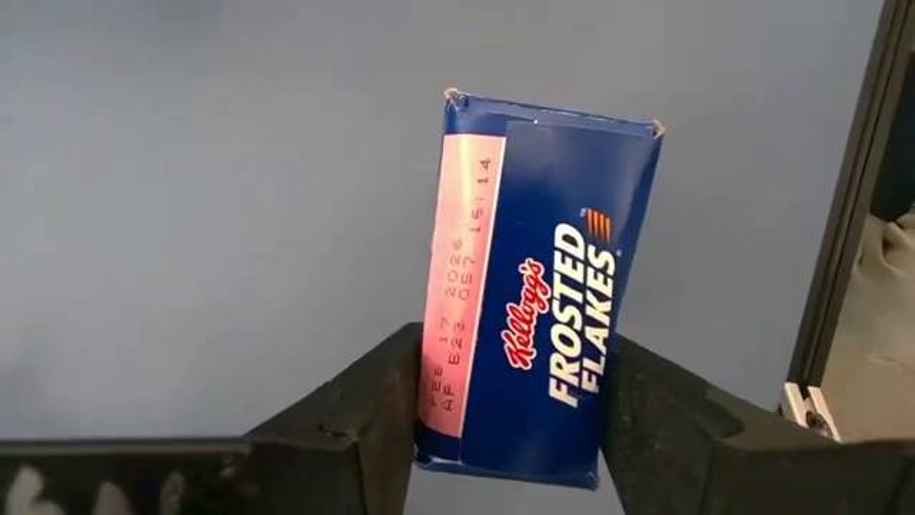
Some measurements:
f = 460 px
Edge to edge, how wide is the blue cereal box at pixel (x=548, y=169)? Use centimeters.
about 3.6 cm
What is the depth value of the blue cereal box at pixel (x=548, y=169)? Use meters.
about 0.083 m
